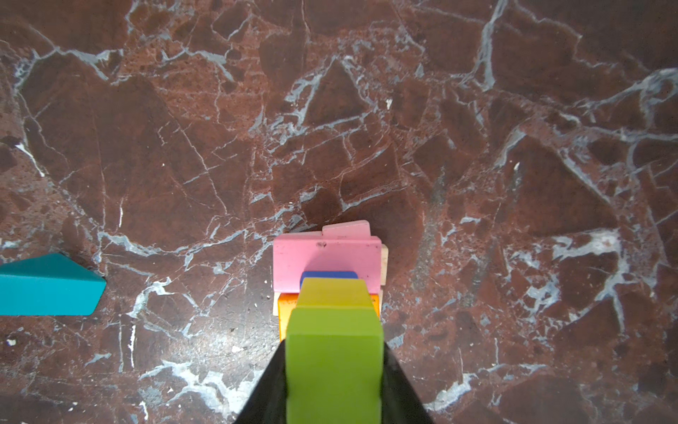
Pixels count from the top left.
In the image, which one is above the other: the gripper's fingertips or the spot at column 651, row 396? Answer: The gripper's fingertips.
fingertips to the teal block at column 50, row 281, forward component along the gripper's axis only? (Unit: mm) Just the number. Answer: 63
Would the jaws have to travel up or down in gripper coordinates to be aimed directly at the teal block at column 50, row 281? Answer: down
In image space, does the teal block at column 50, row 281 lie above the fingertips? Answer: Yes.
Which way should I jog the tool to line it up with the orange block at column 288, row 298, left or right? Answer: left
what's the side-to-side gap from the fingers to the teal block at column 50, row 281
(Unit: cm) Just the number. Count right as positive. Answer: -18.5
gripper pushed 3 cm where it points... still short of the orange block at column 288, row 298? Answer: Yes.
